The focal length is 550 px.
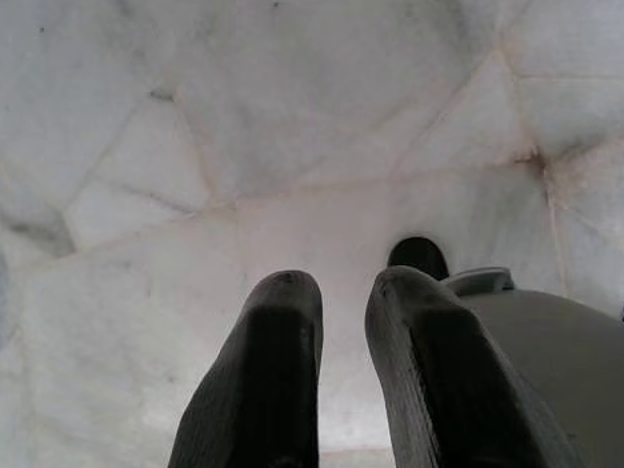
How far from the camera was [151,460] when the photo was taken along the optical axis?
2.324 feet

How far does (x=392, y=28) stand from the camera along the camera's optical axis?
0.660 meters

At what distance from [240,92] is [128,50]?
6.43 inches

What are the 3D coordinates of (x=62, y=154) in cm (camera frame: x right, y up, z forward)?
(-33.6, 10.7, 72.6)

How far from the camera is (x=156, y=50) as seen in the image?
0.702 m

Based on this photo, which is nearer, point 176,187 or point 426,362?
point 426,362

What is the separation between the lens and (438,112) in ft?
2.143

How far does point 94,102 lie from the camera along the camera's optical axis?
2.351 ft

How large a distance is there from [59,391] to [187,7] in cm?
53.9

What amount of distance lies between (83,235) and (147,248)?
94 mm

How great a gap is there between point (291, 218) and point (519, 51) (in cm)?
33.3

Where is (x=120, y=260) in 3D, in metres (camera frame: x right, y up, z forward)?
(-0.253, -0.036, 0.713)

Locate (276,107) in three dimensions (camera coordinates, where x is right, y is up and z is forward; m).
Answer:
(-0.044, 0.157, 0.678)

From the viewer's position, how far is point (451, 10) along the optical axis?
2.141ft

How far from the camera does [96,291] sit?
71.9 cm

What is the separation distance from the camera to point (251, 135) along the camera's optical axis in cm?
68.3

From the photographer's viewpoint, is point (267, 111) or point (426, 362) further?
point (267, 111)

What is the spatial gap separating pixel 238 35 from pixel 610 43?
0.441 m

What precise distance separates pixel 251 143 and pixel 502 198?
0.311 meters

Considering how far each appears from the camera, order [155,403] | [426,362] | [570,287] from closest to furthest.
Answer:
[426,362], [570,287], [155,403]

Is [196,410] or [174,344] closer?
[196,410]

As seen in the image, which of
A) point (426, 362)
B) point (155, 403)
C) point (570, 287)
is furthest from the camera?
point (155, 403)

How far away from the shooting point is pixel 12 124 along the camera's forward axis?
0.740 metres
